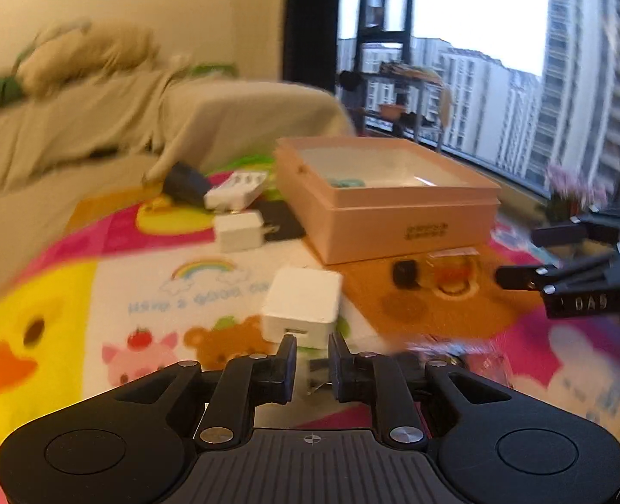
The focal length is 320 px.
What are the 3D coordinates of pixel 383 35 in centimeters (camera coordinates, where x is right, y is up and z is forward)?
(66.9, 198.7, 242.7)

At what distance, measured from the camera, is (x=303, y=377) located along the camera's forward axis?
0.175m

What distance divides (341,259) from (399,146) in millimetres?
264

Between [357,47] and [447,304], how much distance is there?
335.1cm

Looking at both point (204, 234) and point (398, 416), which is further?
point (204, 234)

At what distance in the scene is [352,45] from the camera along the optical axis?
9.323 feet

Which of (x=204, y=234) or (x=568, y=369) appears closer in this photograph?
(x=568, y=369)

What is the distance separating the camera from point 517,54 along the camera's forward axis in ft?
5.532

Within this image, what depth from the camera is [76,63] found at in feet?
2.187

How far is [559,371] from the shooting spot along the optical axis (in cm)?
17.2

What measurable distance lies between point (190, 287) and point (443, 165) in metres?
0.332

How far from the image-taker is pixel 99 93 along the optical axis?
0.762 meters

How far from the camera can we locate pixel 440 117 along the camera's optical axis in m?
2.085

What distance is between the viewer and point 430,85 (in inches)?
77.98

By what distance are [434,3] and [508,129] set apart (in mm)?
1263

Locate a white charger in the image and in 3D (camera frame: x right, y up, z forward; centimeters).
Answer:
(302, 306), at (-0.4, -3.2, 19.0)

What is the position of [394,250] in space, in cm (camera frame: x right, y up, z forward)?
(7.7, 0.2, 28.8)

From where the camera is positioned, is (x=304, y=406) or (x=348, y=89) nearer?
(x=304, y=406)
